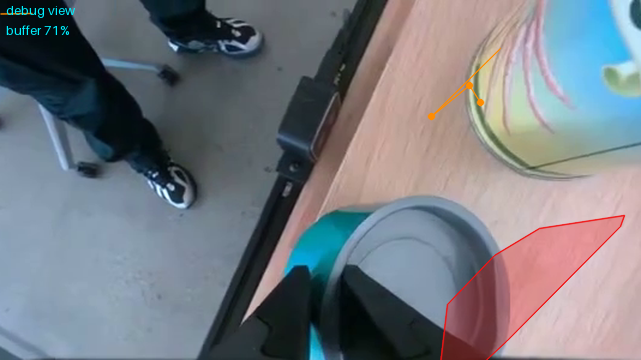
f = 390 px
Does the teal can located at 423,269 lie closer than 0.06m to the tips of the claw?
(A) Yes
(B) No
(A)
